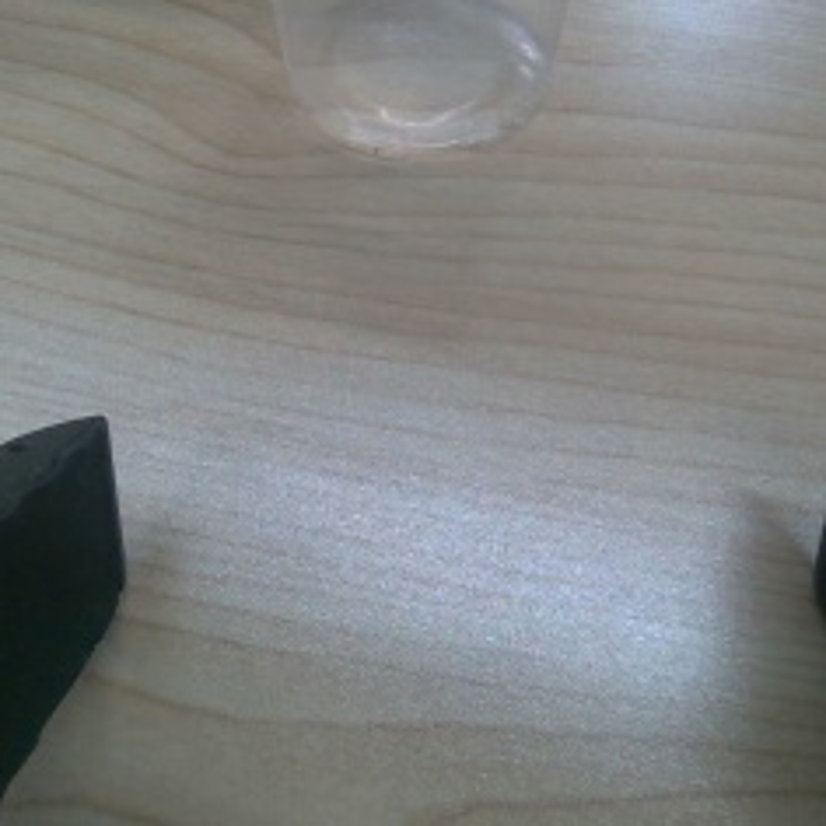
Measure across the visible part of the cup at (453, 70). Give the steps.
True size ~ 4.9 cm
Opposite edges: (288, 70), (547, 70)
Apparent size = 547 - 288 = 259 px
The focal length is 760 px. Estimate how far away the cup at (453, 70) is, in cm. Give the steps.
Depth = focal length * true size / apparent size = 760 * 4.9 / 259 = 14.4 cm
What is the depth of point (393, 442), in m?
0.11
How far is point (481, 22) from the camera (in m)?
0.15
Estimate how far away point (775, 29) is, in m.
0.15
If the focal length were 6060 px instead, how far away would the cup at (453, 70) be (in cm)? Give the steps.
Depth = focal length * true size / apparent size = 6060 * 4.9 / 259 = 114.6 cm
